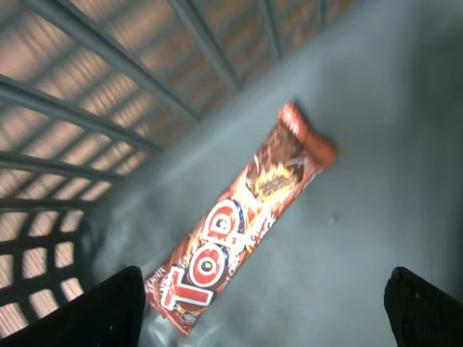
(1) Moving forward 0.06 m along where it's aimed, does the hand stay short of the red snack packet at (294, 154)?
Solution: yes
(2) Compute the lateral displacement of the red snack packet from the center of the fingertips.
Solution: Should be 0.022 m to the right.
